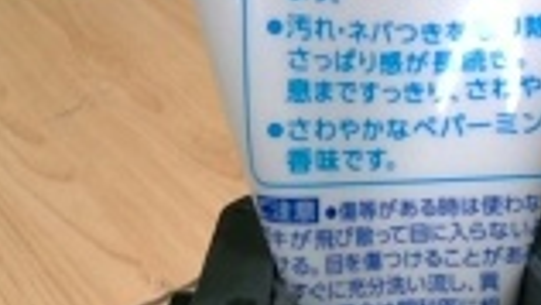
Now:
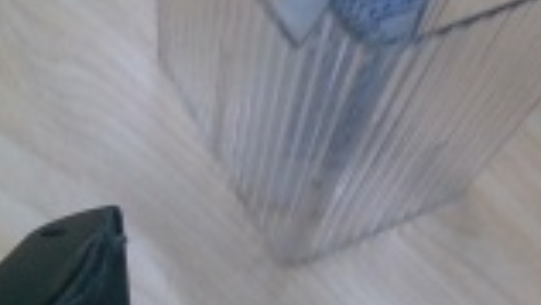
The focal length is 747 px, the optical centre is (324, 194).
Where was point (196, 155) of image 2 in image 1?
out of view
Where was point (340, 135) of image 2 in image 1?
out of view
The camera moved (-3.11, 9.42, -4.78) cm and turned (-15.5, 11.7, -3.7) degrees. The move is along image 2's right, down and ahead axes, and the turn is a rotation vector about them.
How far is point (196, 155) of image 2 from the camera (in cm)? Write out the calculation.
In image 1: out of view, so can't triangulate
Estimated depth: about 25.1 cm
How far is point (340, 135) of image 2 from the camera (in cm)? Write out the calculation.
In image 1: out of view, so can't triangulate
Estimated depth: about 18.0 cm
